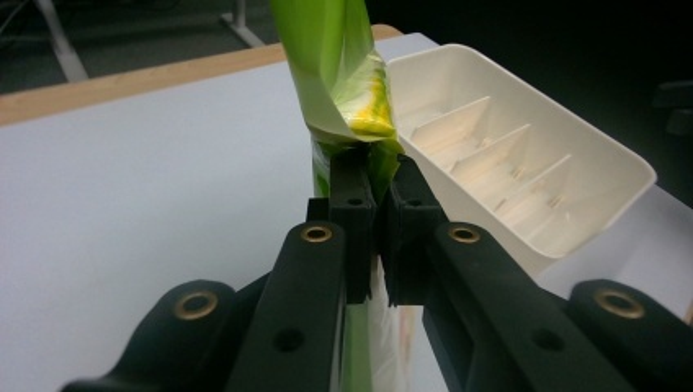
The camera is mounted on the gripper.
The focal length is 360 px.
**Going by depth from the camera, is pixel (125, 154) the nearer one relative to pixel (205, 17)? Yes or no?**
Yes

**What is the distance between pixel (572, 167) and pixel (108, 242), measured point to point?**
42.2cm

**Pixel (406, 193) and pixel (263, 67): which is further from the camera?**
Pixel (263, 67)

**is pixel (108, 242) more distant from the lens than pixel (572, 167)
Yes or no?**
No

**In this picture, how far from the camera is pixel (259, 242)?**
29.0cm

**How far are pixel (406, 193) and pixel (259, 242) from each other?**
22.2cm

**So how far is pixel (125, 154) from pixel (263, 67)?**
21.4cm

